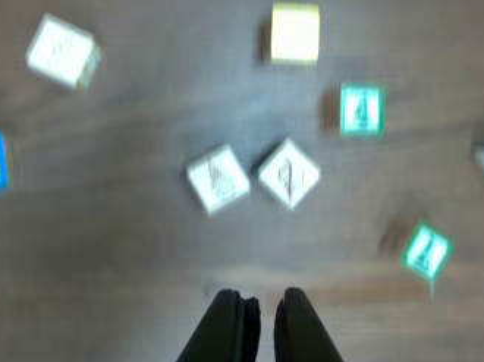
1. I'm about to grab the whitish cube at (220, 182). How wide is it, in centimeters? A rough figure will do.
I'd put it at 3 centimeters.
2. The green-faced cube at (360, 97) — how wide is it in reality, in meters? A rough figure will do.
Just about 0.03 meters.
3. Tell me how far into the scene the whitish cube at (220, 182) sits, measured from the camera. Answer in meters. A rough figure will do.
It's roughly 0.29 meters from the lens.
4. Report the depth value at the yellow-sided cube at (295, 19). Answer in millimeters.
Looks like 295 millimeters.
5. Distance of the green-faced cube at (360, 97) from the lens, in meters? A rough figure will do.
The camera is 0.30 meters from the green-faced cube at (360, 97).
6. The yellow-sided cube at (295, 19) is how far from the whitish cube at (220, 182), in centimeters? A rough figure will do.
That's roughly 11 centimeters.
